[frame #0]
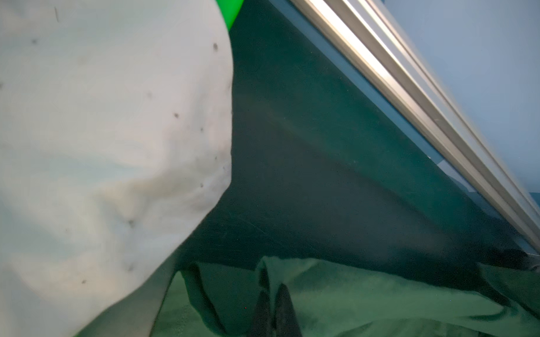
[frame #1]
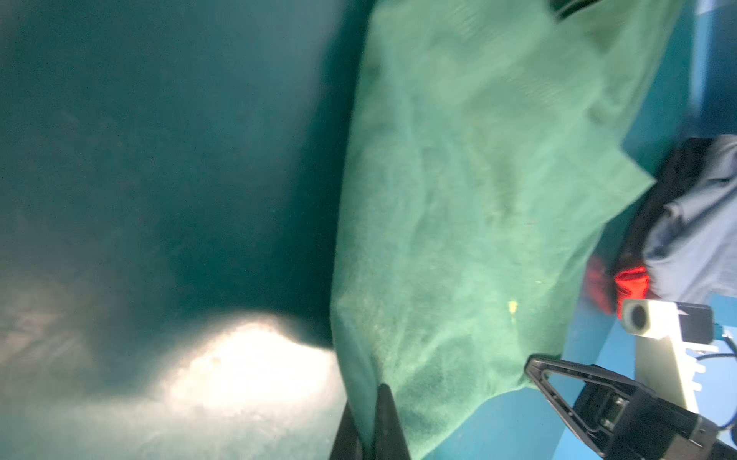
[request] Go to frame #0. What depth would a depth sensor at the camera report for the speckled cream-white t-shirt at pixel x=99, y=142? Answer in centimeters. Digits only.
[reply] 7.5
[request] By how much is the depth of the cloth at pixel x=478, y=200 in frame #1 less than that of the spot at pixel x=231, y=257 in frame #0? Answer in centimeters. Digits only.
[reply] 5.9
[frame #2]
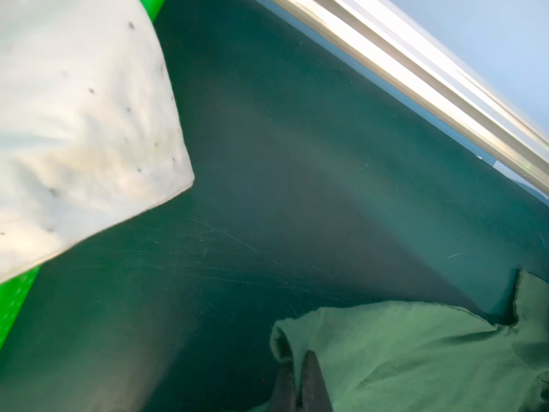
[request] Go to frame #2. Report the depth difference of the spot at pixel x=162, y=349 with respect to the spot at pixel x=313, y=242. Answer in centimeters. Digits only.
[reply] -4.1
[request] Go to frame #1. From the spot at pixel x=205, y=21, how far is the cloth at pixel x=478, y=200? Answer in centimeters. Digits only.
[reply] 12.5
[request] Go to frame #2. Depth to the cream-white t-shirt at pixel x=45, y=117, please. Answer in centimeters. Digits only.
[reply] 11.4
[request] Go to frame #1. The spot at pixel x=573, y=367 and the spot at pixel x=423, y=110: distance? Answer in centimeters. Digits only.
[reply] 25.7
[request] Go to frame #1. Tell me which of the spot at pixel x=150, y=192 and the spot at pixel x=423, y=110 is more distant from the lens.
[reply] spot at pixel x=423, y=110
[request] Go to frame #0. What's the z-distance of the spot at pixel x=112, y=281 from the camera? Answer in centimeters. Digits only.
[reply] 7.3
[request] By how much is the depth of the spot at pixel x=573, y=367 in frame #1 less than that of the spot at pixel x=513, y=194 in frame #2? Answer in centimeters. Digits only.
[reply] 9.8
